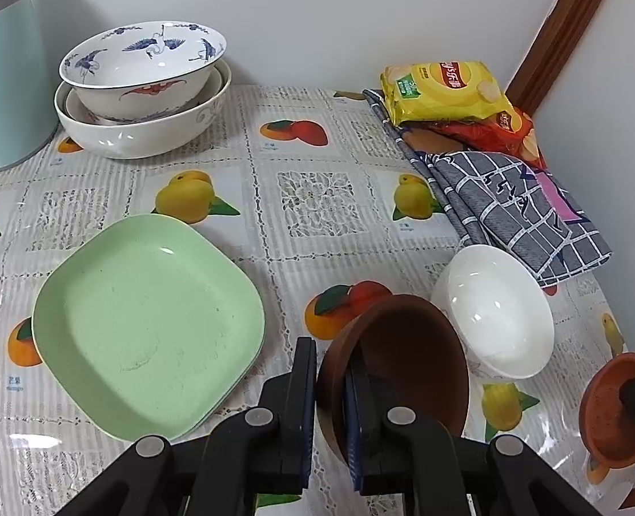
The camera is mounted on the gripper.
Q1. please estimate depth for point (459, 291)
Answer in inches. Use a full sentence.
A1. By my estimate, point (459, 291) is 11.9 in from the camera.

Q2. Compare the depth of point (301, 282) and point (333, 423). Which is farther? Use a full sentence.
A2. Looking at point (301, 282) and point (333, 423), the one further back is point (301, 282).

Q3. quick check: point (304, 146) or point (430, 44) closer to cam? Use a full sentence.
A3. Of point (304, 146) and point (430, 44), the camera is closer to point (304, 146).

Q4. Could you tell me how far apart point (459, 291) and point (492, 288) really are in inches? Use a full sentence.
A4. The distance from point (459, 291) to point (492, 288) is 1.3 in.

Q5. i need the depth for point (114, 377)
Answer in inches. Use a full sentence.
A5. The range from the camera to point (114, 377) is 7.7 in.

Q6. What's the camera depth reading for point (492, 288) in inches? Use a full sentence.
A6. From where the picture was taken, point (492, 288) is about 11.7 in away.

